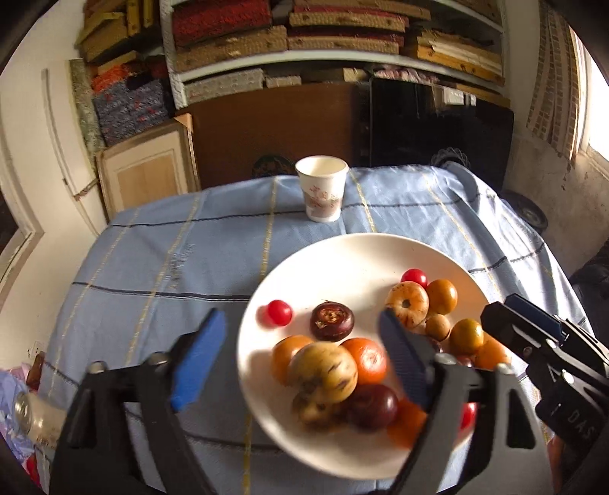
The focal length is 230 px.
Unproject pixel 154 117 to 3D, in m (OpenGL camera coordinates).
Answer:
(-0.804, 0.732, -0.940)

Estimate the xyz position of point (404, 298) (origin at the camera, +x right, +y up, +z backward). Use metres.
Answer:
(0.098, -0.045, -0.203)

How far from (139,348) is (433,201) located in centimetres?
51.8

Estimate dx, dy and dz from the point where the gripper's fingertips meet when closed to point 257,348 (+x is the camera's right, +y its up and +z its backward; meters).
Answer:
(-0.038, -0.051, -0.062)

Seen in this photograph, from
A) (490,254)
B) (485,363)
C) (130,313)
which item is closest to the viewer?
(485,363)

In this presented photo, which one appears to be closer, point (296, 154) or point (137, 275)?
point (137, 275)

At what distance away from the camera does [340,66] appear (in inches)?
35.00

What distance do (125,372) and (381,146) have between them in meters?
1.170

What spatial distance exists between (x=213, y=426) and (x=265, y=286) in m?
0.151

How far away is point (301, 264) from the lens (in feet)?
0.835

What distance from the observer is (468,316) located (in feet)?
0.658

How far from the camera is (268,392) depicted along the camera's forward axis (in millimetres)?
163

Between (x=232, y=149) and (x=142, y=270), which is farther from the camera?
(x=232, y=149)

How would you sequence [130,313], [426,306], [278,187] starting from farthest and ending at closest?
[278,187] > [130,313] > [426,306]

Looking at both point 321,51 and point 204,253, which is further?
point 321,51

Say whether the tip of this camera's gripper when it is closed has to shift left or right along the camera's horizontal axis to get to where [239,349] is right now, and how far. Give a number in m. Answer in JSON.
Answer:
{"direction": "left", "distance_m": 0.052}

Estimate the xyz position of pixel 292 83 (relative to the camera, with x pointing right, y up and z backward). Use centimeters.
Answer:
(-4.3, 79.4, -90.7)

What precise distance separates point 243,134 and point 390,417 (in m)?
1.161

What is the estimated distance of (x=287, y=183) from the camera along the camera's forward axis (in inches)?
17.44

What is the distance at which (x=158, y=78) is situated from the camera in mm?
828

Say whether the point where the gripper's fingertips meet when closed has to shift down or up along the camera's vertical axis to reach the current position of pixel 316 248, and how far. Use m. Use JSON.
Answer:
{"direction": "up", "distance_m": 0.038}

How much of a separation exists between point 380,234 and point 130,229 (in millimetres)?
459

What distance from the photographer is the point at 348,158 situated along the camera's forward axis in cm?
110.1

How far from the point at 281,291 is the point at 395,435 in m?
0.172

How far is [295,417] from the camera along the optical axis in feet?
0.466

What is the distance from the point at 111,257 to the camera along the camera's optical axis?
327 millimetres

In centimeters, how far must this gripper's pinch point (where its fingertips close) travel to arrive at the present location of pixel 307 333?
10.1
